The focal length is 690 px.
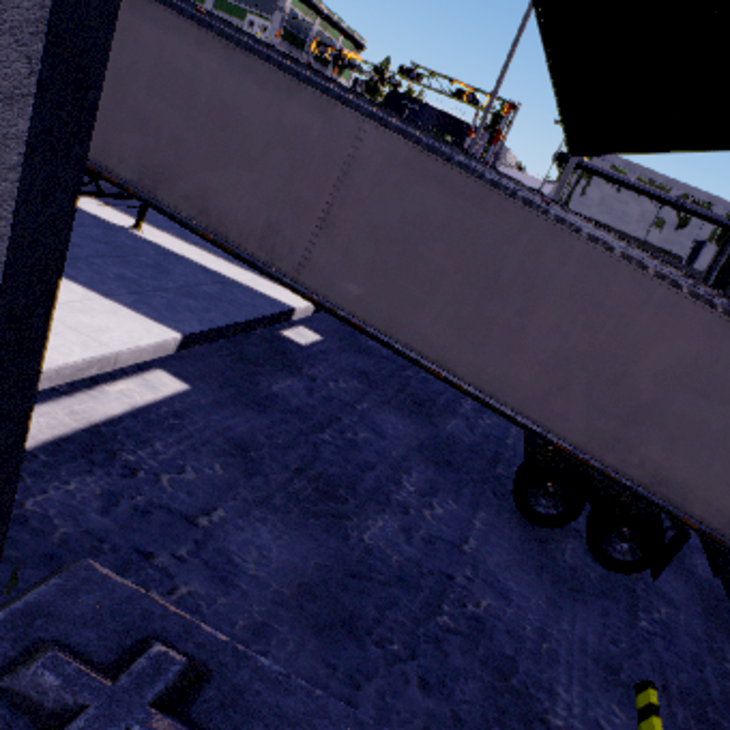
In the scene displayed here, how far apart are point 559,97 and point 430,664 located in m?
11.6

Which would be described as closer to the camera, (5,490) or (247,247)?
(5,490)

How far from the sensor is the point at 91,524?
5896 mm

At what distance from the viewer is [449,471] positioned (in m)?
10.6

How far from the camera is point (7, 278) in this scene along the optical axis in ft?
6.78

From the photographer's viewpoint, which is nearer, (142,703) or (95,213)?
(142,703)

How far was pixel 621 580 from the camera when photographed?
971 cm

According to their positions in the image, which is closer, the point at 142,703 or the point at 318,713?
the point at 142,703

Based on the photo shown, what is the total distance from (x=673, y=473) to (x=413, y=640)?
495 cm

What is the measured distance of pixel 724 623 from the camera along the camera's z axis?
32.6 feet

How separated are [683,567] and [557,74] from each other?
8.54 meters

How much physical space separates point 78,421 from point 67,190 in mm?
5683

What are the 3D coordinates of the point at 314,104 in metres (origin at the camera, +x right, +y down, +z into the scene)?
(-0.69, -3.55, 10.02)

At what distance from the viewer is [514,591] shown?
26.4ft

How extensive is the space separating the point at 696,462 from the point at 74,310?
27.6ft

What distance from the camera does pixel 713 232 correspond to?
213 ft

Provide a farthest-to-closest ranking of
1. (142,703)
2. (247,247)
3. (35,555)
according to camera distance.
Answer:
1. (247,247)
2. (35,555)
3. (142,703)

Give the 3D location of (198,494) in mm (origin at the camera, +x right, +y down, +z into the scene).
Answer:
(-1721, 1370, 7026)

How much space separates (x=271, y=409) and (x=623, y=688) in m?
5.70

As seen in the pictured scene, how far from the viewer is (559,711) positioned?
632cm

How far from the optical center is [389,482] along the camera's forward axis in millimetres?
9293

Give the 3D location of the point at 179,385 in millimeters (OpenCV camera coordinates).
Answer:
(-2454, 310, 9145)

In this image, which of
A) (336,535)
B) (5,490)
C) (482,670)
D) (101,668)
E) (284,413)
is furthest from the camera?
(284,413)
